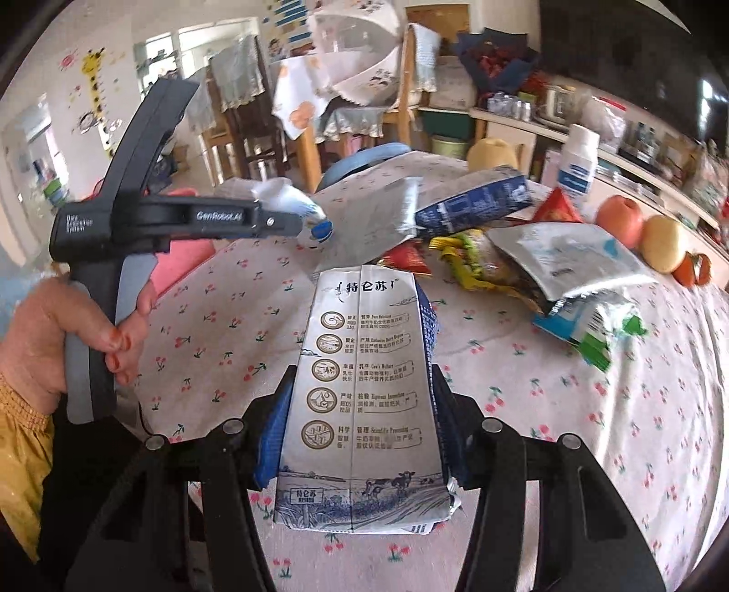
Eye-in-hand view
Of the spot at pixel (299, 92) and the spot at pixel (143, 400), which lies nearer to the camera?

the spot at pixel (143, 400)

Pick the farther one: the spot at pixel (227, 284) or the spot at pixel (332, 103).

the spot at pixel (332, 103)

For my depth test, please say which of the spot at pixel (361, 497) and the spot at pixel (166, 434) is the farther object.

the spot at pixel (166, 434)

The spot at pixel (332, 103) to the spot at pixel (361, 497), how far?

162.0 centimetres

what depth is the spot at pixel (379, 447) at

8.7 centimetres

